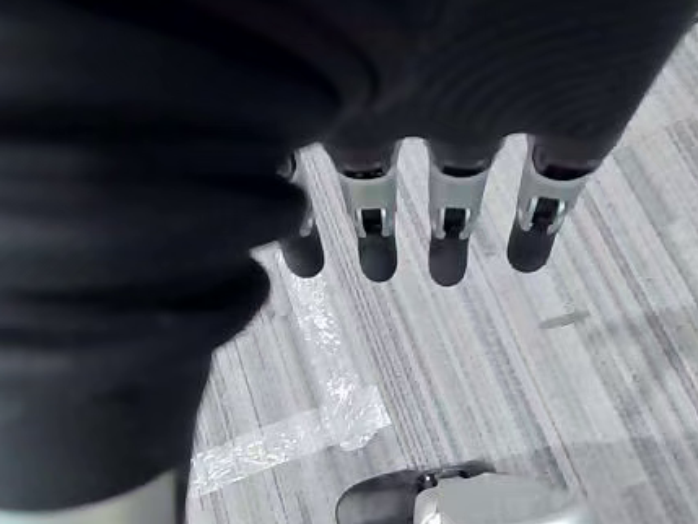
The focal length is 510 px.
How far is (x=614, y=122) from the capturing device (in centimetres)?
10.4

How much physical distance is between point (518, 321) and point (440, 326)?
3.74 inches

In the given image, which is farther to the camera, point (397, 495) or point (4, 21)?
point (397, 495)

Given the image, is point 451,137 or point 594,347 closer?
point 451,137

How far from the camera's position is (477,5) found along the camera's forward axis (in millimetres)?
65

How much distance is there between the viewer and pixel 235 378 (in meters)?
0.668

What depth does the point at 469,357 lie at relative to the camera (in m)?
0.611

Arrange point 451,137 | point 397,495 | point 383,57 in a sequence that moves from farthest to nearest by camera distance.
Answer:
point 397,495 → point 451,137 → point 383,57

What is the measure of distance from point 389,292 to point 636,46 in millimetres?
585

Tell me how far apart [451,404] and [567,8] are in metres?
0.578

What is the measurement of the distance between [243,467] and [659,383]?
1.664 feet

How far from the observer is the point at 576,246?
641 millimetres

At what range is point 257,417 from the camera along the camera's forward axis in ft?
2.108

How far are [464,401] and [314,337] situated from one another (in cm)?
20.4

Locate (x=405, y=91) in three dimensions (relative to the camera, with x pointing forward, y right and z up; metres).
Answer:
(0.082, 0.009, 0.025)

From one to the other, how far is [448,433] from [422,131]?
1.822 ft

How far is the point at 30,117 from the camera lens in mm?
45

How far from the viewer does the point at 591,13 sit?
0.219 ft

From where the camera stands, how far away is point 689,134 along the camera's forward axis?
0.665 meters

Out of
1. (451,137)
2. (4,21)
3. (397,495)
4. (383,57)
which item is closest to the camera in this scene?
(4,21)

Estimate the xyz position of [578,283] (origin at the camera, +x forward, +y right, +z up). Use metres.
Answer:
(0.624, 0.282, -0.027)

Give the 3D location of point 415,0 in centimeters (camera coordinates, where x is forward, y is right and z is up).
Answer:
(6.2, 0.8, 2.9)

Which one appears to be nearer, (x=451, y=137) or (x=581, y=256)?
(x=451, y=137)
